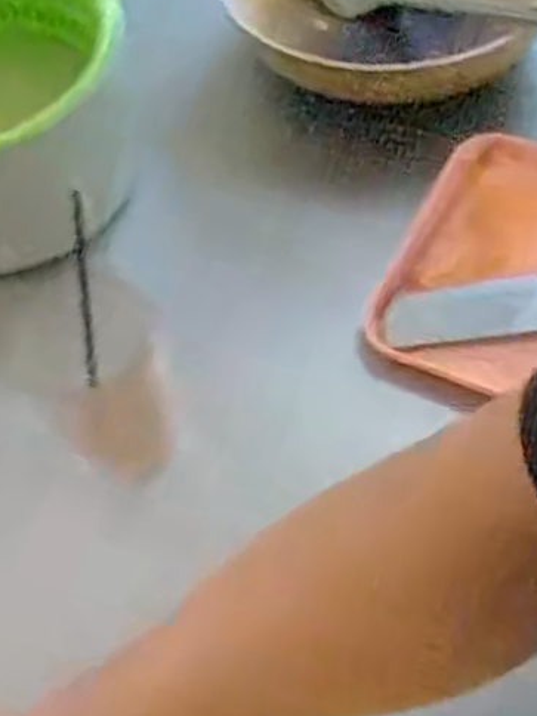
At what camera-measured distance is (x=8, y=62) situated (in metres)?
0.803

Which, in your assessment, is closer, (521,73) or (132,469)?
(521,73)

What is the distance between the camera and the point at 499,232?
70.6 cm

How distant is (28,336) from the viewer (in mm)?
796

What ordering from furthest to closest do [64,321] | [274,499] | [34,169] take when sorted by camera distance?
[274,499] > [64,321] > [34,169]

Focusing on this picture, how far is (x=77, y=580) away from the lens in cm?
85.2

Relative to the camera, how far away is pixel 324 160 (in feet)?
2.679

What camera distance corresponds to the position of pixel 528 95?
0.765m

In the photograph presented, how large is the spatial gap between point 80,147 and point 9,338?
0.176 meters

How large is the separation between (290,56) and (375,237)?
6.70 inches

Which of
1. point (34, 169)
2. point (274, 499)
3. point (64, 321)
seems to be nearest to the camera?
point (34, 169)

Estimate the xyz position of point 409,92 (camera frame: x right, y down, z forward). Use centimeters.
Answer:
(10.9, -20.7, 76.2)

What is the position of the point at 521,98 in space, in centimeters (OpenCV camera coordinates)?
(19.9, -20.4, 76.7)

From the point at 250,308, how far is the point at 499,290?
22.4cm

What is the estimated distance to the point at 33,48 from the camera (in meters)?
0.786

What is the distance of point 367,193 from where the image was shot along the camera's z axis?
0.828 meters

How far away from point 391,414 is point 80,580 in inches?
11.65

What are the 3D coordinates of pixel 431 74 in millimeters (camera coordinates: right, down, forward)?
(123, -214, 739)

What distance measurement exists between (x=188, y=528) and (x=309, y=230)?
0.271 meters

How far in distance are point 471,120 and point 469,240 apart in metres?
0.138

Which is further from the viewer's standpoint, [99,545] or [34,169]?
[99,545]

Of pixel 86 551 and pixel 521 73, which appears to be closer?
pixel 521 73

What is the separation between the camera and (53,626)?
33.62 inches
